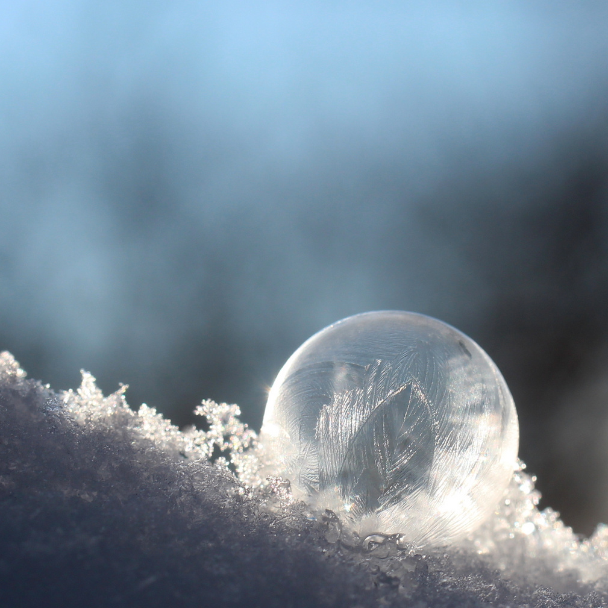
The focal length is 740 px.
(1) The spot at pixel column 324, row 432 to the translucent bubble sphere @ column 395, row 426, how far?
Solution: About 0.9 centimeters.
(2) What's the length of the vector from the spot at pixel column 316, row 379 to the spot at pixel column 284, row 411?
Solution: About 0.7 centimeters.
(3) Tell me the distance between the camera and the translucent bubble sphere @ column 395, row 426.
Solution: About 9.6 centimeters.
(4) How much distance separates the camera from the spot at pixel column 324, row 432?
Solution: About 9.8 centimeters.
(5) Depth to the spot at pixel column 284, row 411, please.
Solution: About 10.2 centimeters.
